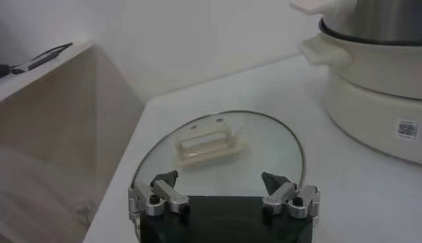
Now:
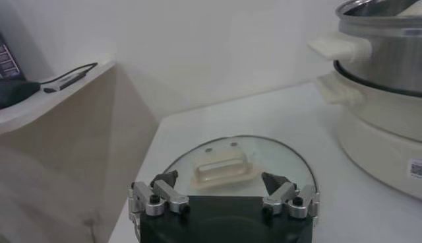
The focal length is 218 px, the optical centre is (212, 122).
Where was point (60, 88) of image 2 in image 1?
[29, 68]
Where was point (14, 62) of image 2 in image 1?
out of view
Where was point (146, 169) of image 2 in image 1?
[131, 151]
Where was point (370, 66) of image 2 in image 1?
[356, 18]
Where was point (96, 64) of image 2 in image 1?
[71, 44]
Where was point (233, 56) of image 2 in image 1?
[218, 30]
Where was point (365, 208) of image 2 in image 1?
[353, 174]
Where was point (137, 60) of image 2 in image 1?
[116, 39]
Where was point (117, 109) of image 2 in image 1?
[100, 93]
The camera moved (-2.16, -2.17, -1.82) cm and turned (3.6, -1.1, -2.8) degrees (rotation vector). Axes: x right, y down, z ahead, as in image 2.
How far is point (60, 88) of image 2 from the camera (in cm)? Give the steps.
Same point in image 1: (29, 68)
Lens distortion: small
Corrected for the turn = (29, 68) rotated by (-3.6, 1.1, 2.8) degrees = (41, 75)
Parallax in x = 41 - 60 = -19 px
Pixels from centre = 41 - 212 = -171 px
Depth = (focal length * move right - pixels from centre * move ahead) / parallax = (218 * (-2.16) - (-171) * (-1.82)) / (-19) = (-470.88 - 311.22) / (-19) = -782.1 / (-19) = 41.2 cm
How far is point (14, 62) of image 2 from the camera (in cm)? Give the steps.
Same point in image 1: out of view, so can't triangulate
Depth ≈ 56.6 cm
